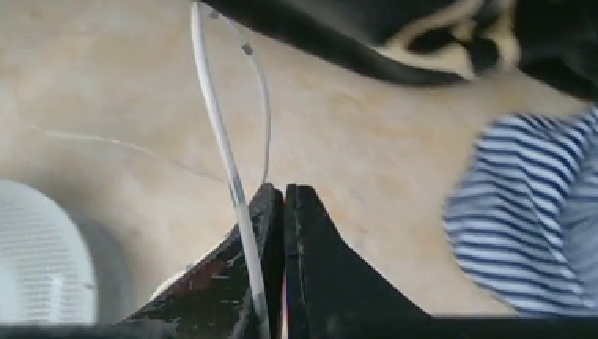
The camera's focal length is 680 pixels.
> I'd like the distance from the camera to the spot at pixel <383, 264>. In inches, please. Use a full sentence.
From where the picture was taken, the spot at pixel <383, 264> is about 19.8 inches away.
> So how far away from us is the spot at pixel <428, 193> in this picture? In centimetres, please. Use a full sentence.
Relative to the camera, the spot at pixel <428, 193> sits at a depth of 51.0 centimetres.
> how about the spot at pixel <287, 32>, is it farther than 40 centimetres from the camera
Yes
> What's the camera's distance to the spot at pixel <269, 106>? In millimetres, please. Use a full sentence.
From the viewpoint of this photo, the spot at pixel <269, 106> is 552 millimetres away.
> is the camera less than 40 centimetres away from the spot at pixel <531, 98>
No
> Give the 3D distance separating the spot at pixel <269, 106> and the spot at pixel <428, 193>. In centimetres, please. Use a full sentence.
The spot at pixel <428, 193> lies at a distance from the spot at pixel <269, 106> of about 14.5 centimetres.
